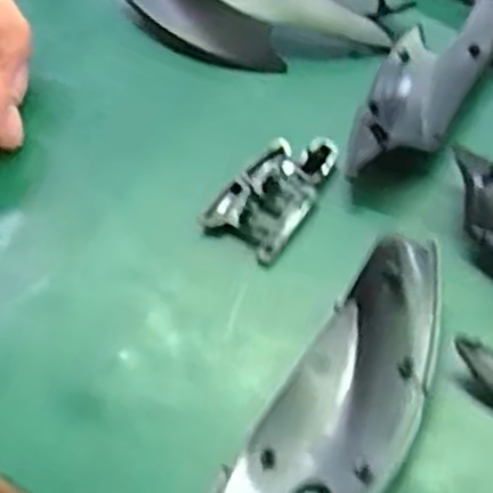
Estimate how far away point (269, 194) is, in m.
0.252
